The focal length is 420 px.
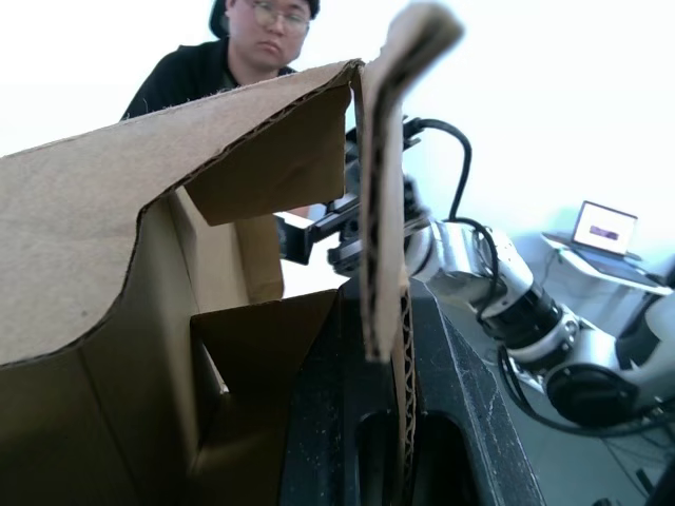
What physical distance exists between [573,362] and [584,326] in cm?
3.6

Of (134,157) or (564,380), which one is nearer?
(134,157)

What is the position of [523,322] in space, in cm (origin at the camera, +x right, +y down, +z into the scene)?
(15.7, 6.2, 34.8)

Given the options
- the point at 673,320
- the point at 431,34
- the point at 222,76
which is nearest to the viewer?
the point at 431,34

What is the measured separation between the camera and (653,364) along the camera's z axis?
1.031 feet

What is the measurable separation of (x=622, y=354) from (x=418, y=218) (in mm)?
219

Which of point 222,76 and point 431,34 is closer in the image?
point 431,34

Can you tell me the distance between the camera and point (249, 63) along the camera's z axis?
920 millimetres

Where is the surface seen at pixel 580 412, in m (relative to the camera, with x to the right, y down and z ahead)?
(0.206, 0.140, 0.347)

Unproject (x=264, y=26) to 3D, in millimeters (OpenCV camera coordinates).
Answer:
(-157, -475, 891)

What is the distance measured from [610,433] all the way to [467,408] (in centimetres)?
37.6

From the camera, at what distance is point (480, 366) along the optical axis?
0.224ft

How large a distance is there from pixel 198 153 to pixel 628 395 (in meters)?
0.389

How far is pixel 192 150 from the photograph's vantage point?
5.9 cm

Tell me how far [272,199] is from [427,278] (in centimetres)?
19.7

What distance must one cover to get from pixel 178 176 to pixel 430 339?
0.153 ft

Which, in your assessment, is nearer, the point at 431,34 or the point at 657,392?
the point at 431,34

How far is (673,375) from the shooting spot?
30.5 centimetres

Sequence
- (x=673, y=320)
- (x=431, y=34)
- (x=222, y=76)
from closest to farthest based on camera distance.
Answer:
(x=431, y=34) → (x=673, y=320) → (x=222, y=76)

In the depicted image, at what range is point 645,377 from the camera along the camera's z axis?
318mm

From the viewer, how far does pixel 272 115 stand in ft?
0.199

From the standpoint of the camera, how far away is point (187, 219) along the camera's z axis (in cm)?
13.4

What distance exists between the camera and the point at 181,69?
36.64 inches
